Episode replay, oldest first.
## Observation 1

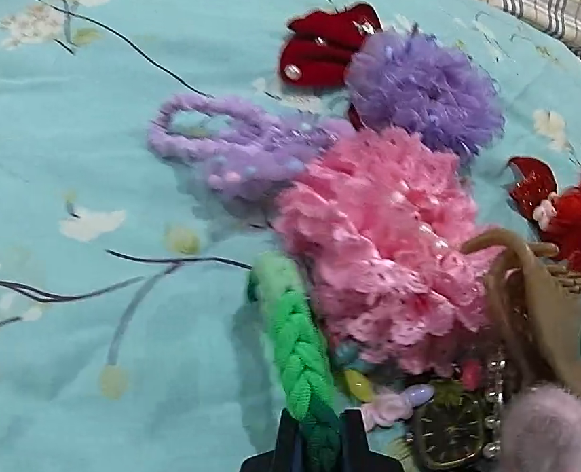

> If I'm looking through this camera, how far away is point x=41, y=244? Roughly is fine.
About 147mm
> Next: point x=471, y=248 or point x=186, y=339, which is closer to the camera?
Point x=471, y=248
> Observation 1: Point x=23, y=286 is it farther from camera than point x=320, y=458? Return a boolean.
True
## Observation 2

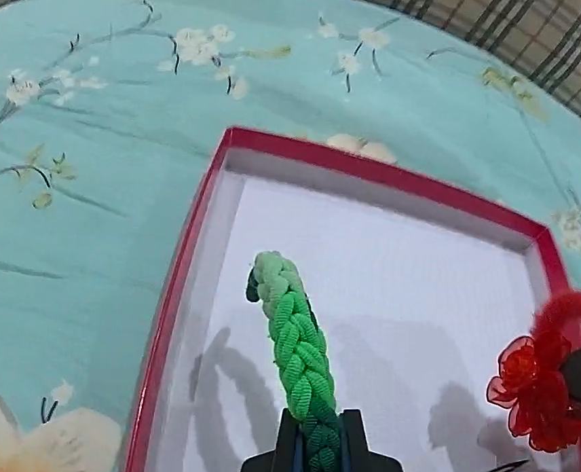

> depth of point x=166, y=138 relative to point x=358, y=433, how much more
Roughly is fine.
About 144mm
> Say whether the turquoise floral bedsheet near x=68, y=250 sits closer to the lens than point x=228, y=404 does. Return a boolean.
False
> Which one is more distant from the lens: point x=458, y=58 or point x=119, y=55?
Point x=458, y=58
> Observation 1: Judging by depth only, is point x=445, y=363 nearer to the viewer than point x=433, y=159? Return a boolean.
True
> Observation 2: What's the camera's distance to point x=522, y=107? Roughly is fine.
About 325mm
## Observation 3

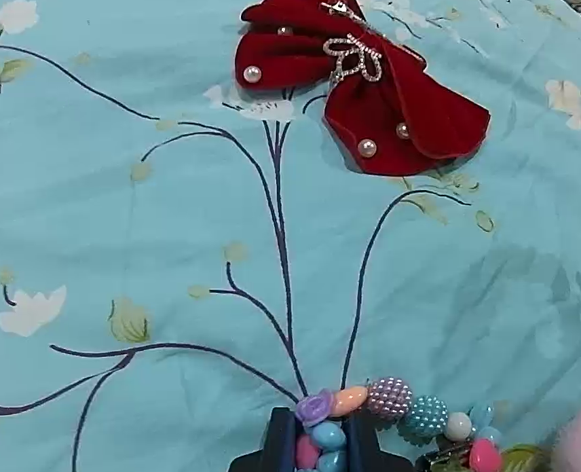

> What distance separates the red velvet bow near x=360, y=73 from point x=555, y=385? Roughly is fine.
About 154mm
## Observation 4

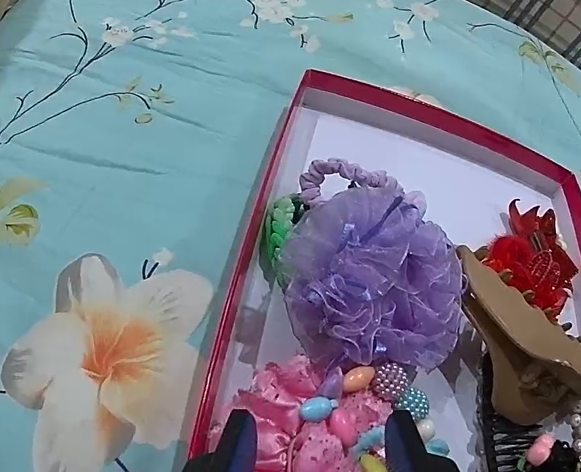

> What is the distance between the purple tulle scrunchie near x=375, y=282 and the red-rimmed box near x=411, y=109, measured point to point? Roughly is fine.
About 171mm
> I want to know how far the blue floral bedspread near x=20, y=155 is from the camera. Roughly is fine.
About 218mm
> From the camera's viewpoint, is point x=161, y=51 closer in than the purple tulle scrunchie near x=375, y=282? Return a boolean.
False
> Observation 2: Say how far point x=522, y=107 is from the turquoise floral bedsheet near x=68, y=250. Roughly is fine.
About 363mm
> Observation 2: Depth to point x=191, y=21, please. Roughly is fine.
About 296mm
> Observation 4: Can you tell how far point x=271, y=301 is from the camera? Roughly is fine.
About 186mm
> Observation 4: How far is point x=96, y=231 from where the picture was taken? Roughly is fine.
About 195mm
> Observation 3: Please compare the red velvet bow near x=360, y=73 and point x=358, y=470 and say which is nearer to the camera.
Point x=358, y=470
